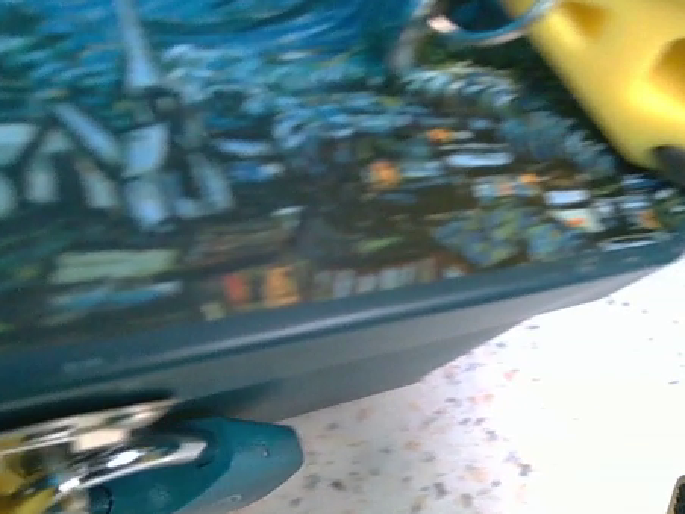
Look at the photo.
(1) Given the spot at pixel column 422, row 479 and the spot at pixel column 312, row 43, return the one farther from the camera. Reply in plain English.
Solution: The spot at pixel column 422, row 479 is more distant.
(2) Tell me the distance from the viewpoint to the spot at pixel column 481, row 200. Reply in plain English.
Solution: Close to 2.4 inches.
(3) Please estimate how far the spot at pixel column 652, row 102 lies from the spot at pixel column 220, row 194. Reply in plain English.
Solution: Best guess: 1.8 inches.
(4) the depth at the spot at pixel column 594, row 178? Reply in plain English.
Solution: Maybe 2.7 inches.
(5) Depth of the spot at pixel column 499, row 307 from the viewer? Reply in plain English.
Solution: 2.3 inches from the camera.
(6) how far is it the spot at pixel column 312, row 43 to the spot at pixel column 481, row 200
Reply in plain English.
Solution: That's roughly 0.9 inches.
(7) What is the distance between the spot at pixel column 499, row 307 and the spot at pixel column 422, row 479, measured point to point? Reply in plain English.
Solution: About 3.1 inches.
